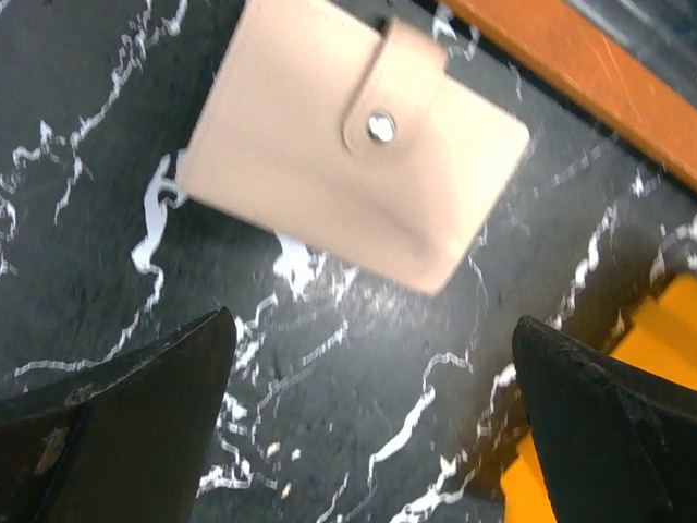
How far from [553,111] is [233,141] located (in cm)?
12.2

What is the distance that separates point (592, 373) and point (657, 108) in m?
0.120

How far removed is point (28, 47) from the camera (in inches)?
6.02

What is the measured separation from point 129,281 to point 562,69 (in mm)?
174

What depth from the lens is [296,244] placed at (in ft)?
0.618

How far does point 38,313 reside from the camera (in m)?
0.186

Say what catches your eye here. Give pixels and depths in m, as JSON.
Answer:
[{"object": "card holder", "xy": [359, 143], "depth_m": 0.158}]

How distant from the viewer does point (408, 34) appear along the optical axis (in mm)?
149

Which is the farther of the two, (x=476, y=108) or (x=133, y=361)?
(x=476, y=108)

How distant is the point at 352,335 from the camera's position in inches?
8.18

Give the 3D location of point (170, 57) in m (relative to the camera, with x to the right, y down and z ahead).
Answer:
(-0.058, -0.067, 0.158)

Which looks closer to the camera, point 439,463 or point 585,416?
point 585,416

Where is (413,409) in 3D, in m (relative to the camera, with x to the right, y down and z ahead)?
(0.032, 0.072, 0.229)

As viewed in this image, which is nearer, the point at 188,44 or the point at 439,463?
the point at 188,44

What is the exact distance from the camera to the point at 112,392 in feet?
0.281

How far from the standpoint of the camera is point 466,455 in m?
0.245

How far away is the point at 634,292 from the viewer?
0.220m

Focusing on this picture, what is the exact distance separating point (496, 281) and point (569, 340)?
96mm
